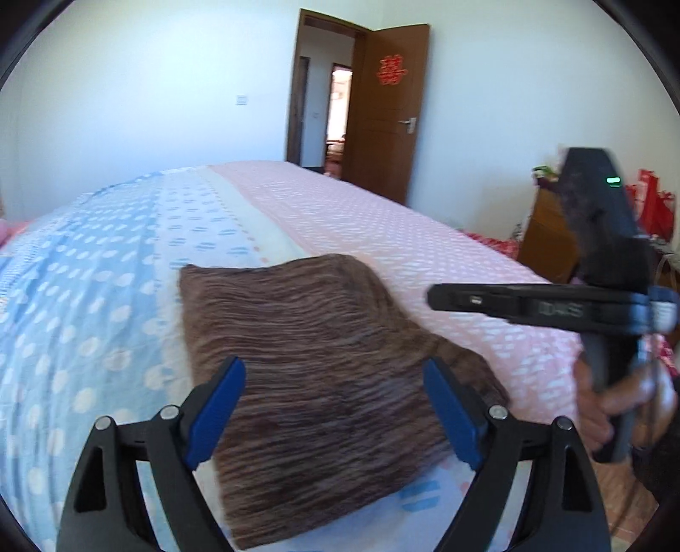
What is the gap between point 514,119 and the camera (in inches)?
45.27

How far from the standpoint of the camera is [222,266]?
334mm

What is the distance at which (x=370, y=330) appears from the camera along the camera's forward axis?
229 millimetres

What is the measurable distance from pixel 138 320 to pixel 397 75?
2542mm

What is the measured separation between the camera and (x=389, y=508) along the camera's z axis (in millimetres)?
115

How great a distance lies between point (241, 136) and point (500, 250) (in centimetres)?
209.2

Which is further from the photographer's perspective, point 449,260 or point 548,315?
point 449,260

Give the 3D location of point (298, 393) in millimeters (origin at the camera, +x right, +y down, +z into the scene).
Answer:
(-23, 71, 166)

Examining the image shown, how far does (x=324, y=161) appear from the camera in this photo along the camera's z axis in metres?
3.949

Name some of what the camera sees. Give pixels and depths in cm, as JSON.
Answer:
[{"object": "brown knitted garment", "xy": [314, 361], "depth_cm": 19.4}]

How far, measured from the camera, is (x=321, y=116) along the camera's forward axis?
11.417 feet

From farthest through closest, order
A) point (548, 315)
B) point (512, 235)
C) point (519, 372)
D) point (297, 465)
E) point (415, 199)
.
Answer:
point (415, 199)
point (512, 235)
point (519, 372)
point (297, 465)
point (548, 315)

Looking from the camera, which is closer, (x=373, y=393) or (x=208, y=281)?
(x=373, y=393)

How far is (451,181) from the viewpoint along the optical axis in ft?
5.886

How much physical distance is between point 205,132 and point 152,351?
2042 millimetres

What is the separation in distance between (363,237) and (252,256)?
0.638 feet

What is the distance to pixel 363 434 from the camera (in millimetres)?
145

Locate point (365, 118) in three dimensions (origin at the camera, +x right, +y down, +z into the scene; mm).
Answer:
(330, -1691, 2149)
